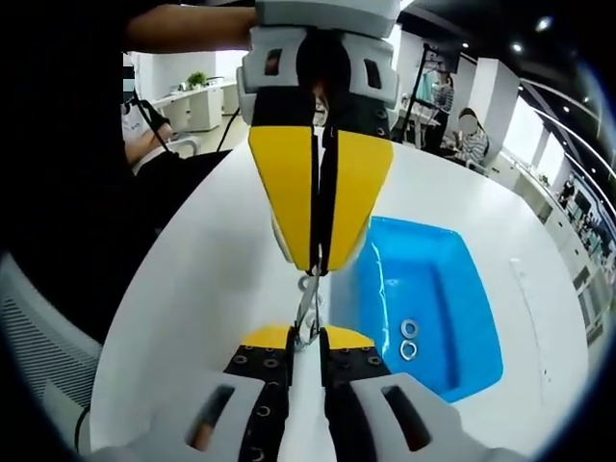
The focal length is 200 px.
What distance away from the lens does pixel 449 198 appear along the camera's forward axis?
351mm

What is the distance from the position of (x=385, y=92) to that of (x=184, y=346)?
0.709 feet

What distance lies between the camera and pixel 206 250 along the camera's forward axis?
203 millimetres

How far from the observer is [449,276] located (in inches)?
7.31

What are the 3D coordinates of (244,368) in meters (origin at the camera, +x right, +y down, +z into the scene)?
(-0.024, 0.050, 0.063)

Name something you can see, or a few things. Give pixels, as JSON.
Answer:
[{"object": "tweezers", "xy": [308, 307]}]

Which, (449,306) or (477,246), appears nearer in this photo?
(449,306)

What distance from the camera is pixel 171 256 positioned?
190mm

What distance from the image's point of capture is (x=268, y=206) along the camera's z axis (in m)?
0.265

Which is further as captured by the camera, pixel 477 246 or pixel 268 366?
pixel 477 246

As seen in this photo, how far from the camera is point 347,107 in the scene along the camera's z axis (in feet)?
0.212

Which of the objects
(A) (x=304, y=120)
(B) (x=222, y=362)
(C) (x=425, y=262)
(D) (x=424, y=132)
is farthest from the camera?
(D) (x=424, y=132)

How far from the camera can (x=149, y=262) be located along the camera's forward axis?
179 millimetres

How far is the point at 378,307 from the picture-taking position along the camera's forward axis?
0.131 m

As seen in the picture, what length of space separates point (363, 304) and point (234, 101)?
13.729 ft

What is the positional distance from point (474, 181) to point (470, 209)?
25.1 centimetres

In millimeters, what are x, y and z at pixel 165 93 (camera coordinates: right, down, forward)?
(-2526, -2486, 2227)

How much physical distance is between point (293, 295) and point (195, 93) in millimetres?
3106
